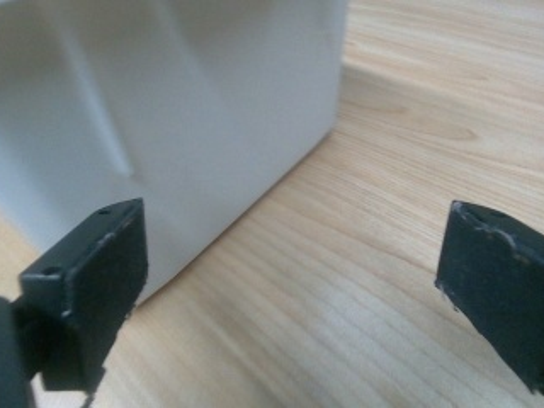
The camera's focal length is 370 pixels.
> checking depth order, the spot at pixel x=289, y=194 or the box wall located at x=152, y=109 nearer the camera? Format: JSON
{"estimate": "box wall located at x=152, y=109"}
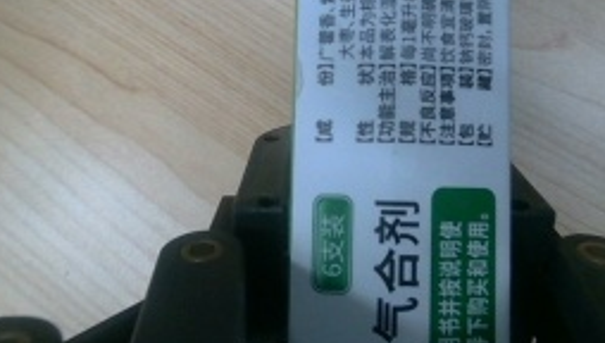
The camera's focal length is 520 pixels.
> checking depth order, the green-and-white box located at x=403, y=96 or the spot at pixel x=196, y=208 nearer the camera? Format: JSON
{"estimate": "green-and-white box located at x=403, y=96"}
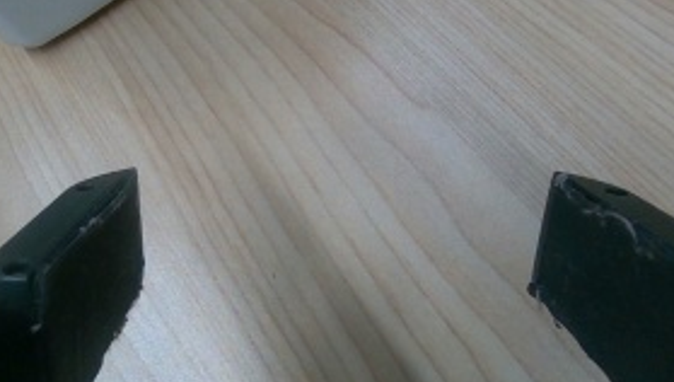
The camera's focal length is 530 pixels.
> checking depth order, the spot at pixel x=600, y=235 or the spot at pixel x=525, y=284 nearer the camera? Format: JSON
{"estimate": "spot at pixel x=600, y=235"}
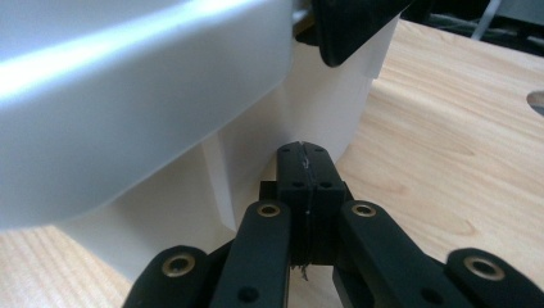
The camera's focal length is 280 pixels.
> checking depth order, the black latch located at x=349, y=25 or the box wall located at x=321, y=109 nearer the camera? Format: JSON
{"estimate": "black latch"}
